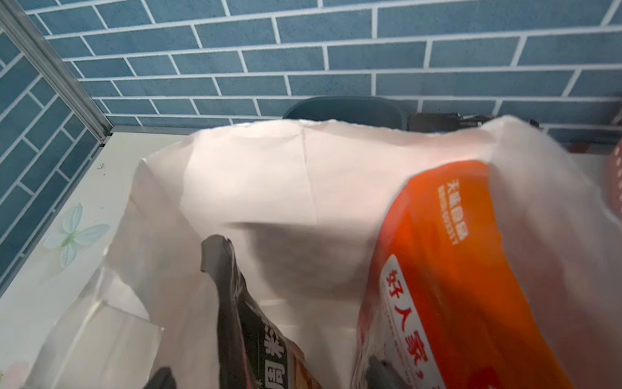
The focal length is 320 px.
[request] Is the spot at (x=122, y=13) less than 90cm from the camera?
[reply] Yes.
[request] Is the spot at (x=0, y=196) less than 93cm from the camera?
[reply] Yes.
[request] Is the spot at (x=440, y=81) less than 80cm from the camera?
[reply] Yes.
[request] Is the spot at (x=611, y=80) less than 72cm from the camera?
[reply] Yes.
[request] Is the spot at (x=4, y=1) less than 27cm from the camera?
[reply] No.
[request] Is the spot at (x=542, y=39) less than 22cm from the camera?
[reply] No.
